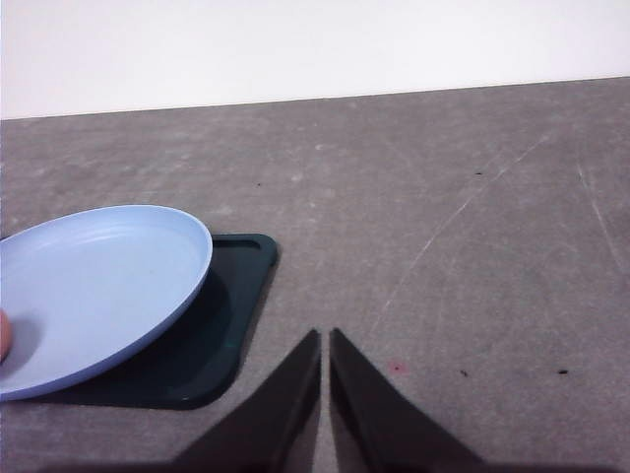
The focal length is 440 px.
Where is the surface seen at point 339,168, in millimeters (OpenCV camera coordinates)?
(17, -74, 491)

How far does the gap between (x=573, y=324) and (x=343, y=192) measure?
23.7 centimetres

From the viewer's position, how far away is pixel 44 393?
260 millimetres

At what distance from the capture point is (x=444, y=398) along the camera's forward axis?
0.786 feet

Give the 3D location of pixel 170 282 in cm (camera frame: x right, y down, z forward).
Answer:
(-11.3, 3.5, 32.9)

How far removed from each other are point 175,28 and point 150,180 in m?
0.292

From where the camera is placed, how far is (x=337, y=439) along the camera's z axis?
100 mm

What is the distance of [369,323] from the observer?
291 mm

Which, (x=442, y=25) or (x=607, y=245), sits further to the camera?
(x=442, y=25)

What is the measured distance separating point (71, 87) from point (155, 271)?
0.548 metres

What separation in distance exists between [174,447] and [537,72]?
0.680 metres

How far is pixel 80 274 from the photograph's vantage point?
1.146 feet

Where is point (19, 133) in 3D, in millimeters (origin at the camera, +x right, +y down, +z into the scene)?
(-477, -160, 700)

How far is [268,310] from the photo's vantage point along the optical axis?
1.016ft

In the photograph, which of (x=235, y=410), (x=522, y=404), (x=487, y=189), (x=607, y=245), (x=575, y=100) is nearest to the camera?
(x=235, y=410)

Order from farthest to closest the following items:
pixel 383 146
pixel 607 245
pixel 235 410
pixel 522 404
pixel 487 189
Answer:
1. pixel 383 146
2. pixel 487 189
3. pixel 607 245
4. pixel 522 404
5. pixel 235 410

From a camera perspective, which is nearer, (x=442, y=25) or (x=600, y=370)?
(x=600, y=370)

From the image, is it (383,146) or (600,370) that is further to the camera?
(383,146)

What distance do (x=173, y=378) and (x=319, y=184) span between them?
257 mm

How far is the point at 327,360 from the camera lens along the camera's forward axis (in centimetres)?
25.4

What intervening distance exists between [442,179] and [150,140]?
0.406 meters

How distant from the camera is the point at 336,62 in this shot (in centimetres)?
67.6

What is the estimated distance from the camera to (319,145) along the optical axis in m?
0.551
